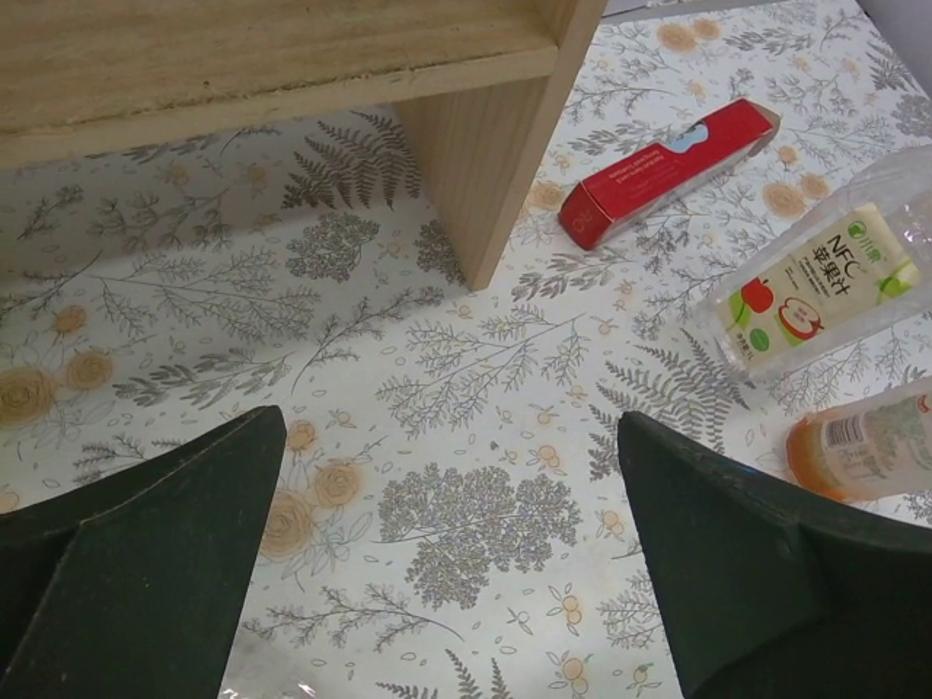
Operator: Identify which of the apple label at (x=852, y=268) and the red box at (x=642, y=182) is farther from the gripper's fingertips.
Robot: red box
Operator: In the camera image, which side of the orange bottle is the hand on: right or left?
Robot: left
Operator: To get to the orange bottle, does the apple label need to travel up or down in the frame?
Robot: down
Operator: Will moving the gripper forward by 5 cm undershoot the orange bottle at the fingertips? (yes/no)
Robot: yes
